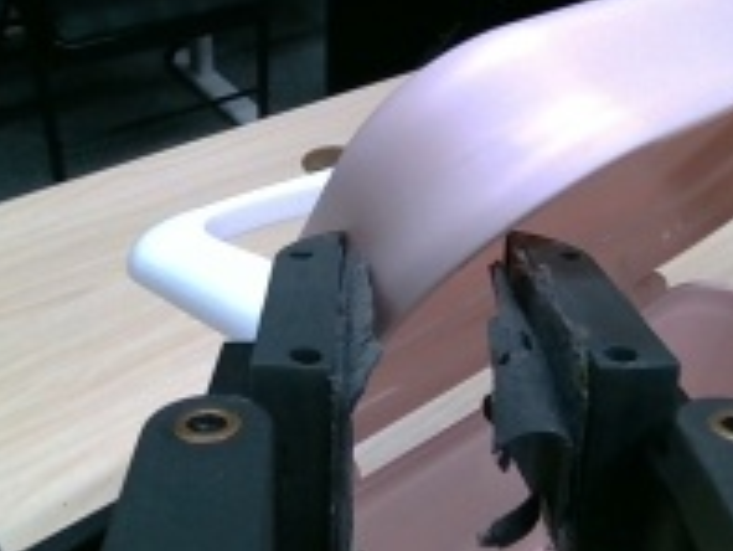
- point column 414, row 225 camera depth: 0.098m.
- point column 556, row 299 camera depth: 0.088m.
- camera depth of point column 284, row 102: 1.918m.
